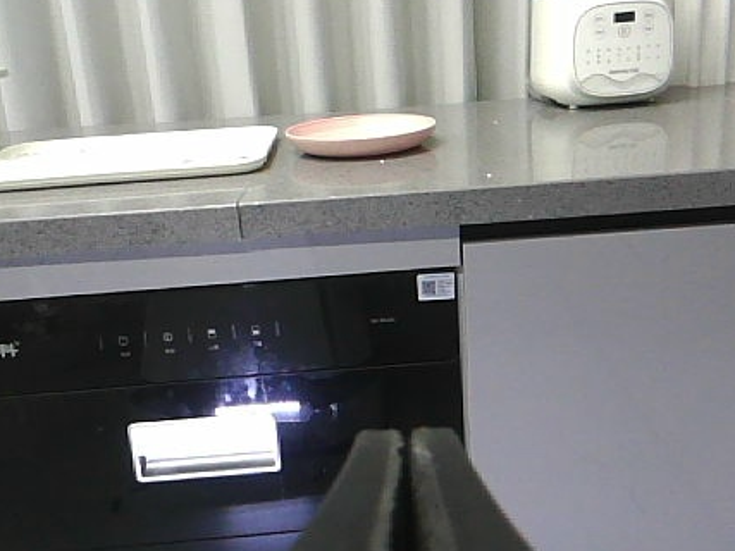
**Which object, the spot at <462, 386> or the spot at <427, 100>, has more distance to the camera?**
That's the spot at <427, 100>.

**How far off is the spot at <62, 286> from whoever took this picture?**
I'd say 907 mm.

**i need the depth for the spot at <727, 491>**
That's 989 mm.

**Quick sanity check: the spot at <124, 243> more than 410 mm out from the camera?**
yes

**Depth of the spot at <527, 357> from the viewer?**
932 mm or so.

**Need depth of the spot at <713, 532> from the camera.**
1008 mm or so.

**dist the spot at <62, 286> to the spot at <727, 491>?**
About 778 mm.

